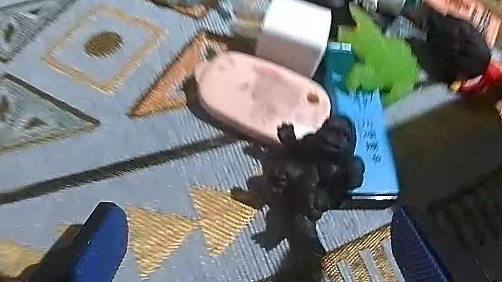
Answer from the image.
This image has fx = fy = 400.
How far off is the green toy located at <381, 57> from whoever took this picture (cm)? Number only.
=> 17.0
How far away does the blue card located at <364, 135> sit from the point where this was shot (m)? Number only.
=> 0.160
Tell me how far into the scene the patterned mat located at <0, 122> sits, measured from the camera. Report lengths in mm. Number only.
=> 146
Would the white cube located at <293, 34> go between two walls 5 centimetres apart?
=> Yep
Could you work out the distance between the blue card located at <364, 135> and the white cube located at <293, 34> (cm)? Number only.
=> 5.2
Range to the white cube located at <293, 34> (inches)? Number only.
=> 6.6
